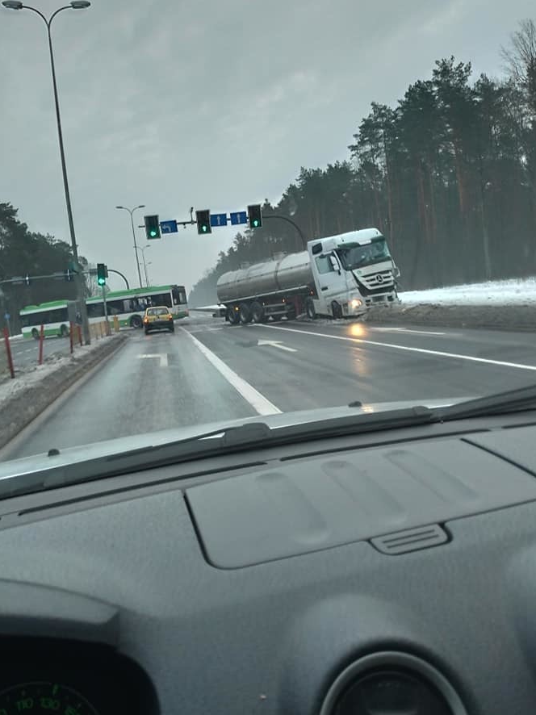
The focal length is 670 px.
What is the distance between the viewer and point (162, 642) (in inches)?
59.4

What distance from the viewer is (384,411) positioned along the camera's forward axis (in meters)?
3.13

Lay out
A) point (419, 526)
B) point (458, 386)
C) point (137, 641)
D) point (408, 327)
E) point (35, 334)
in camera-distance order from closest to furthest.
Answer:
point (137, 641)
point (419, 526)
point (458, 386)
point (408, 327)
point (35, 334)

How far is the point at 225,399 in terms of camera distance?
33.8ft

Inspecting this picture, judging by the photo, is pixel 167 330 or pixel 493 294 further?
pixel 167 330

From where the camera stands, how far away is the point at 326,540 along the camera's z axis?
1.78m

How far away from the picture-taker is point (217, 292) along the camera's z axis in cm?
4886

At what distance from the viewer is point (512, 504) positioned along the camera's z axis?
194 cm

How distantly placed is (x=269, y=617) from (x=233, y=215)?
4616 centimetres

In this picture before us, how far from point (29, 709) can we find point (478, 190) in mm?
63111

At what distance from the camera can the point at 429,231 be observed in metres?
61.0

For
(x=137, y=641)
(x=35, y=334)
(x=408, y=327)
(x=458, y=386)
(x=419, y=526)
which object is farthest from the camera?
(x=35, y=334)

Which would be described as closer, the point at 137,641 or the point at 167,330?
the point at 137,641

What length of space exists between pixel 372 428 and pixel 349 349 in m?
14.3

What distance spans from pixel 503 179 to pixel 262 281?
34.8m

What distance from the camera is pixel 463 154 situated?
55.1m

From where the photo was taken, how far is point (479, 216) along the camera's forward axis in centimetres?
6686

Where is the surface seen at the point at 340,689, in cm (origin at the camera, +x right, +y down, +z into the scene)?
(15, 71, 143)

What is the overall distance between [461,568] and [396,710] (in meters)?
0.40

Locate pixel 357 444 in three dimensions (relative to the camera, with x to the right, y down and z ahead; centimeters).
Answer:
(36, 35, 267)

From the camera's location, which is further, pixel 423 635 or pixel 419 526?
pixel 419 526

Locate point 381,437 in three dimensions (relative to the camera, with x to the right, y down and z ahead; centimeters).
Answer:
(47, 33, 276)

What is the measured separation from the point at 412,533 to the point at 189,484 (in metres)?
0.83
